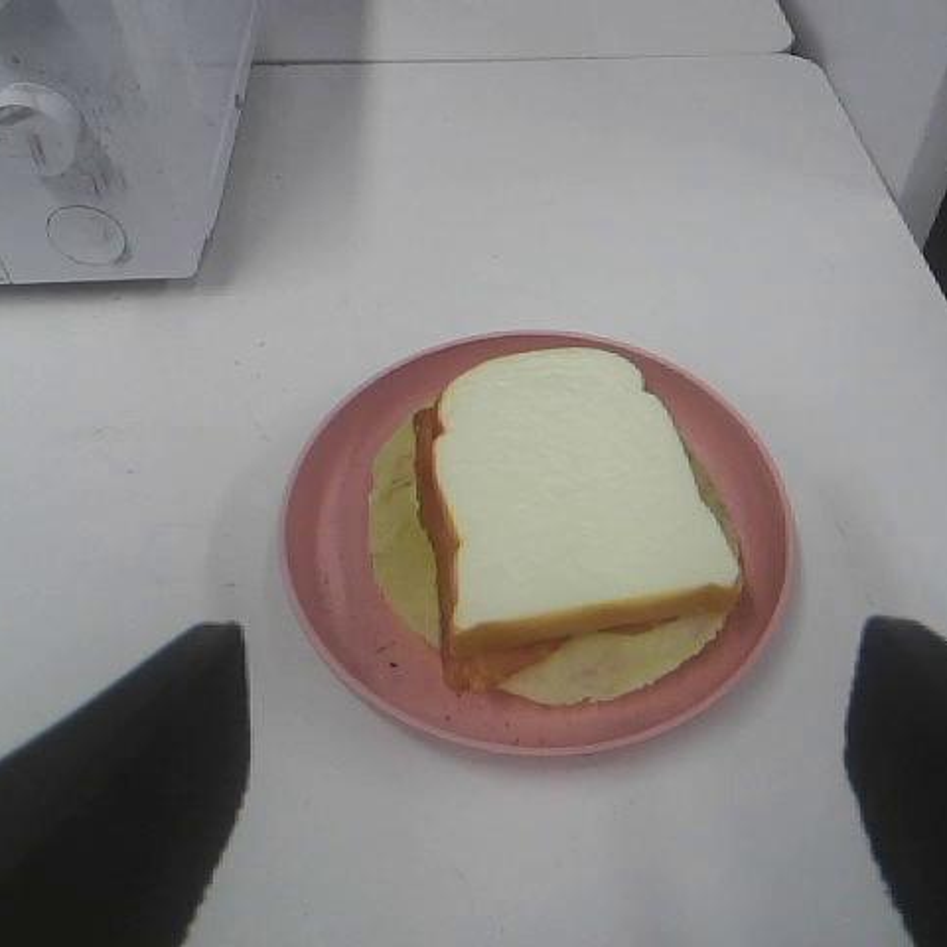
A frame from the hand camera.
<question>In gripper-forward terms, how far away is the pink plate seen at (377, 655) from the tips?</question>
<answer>About 0.225 m</answer>
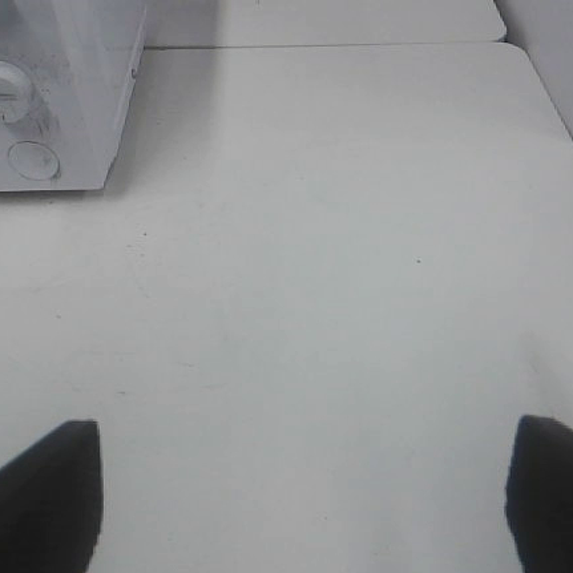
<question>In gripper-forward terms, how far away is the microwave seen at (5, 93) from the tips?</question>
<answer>About 0.356 m</answer>
